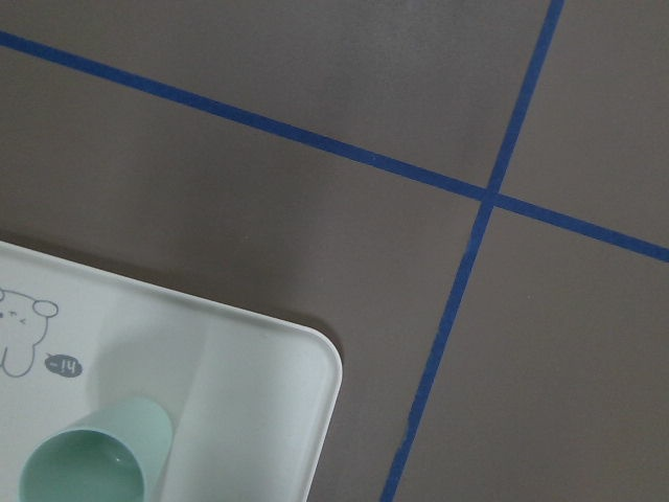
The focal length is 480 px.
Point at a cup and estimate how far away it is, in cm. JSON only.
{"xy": [108, 457], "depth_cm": 36.1}
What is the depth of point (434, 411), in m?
0.38
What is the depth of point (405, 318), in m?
0.37
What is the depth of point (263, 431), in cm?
37.0
